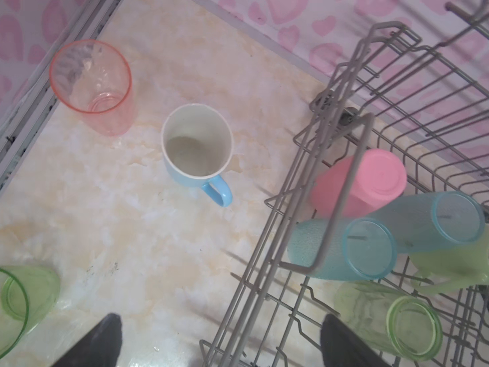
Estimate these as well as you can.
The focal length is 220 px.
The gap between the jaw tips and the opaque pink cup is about 25.2 cm.
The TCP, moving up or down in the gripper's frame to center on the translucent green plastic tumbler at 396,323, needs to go 14.2 cm down.
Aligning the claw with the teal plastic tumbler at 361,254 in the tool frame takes 14.4 cm to the right and 5.7 cm down.
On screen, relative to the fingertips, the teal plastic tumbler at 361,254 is higher.
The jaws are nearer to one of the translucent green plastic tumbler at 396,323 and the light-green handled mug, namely the translucent green plastic tumbler.
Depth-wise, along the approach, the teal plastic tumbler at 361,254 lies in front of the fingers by 11.1 cm.
